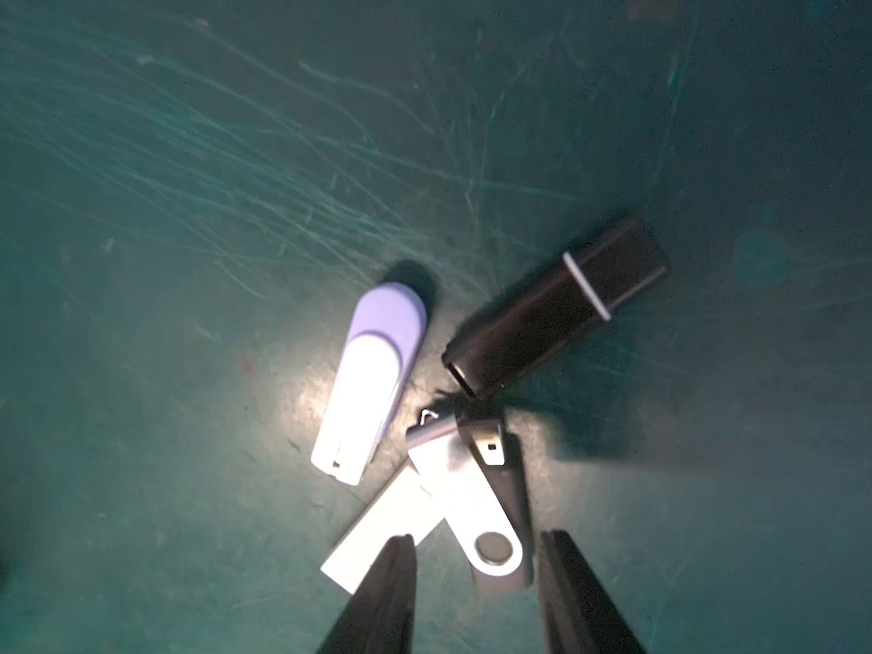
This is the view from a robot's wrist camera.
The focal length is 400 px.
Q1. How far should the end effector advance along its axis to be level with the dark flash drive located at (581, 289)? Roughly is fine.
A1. 3 cm

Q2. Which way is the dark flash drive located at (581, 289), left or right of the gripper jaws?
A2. right

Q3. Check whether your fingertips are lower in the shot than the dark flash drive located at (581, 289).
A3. yes

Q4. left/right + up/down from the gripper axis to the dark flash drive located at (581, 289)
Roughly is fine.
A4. right 3 cm, then up 6 cm

